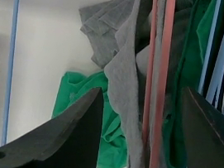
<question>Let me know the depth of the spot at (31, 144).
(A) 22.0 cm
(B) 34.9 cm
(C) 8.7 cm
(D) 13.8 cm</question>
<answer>C</answer>
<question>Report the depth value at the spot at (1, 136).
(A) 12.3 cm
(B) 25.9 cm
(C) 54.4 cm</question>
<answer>C</answer>
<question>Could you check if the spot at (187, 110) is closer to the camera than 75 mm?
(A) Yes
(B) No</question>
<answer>B</answer>
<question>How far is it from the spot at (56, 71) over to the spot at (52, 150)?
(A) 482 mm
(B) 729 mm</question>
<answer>A</answer>
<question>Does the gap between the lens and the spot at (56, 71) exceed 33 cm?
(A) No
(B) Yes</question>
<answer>B</answer>
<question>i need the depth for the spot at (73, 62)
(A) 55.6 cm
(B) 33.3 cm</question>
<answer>A</answer>
